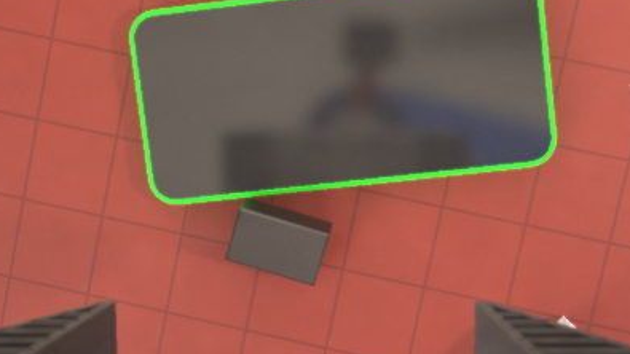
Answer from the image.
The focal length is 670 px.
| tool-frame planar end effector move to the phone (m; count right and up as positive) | (+0.01, +0.05) |
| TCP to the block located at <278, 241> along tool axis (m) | 0.07 |
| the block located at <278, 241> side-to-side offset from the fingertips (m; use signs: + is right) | -0.01 |
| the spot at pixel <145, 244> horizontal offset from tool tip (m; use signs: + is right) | -0.06 |
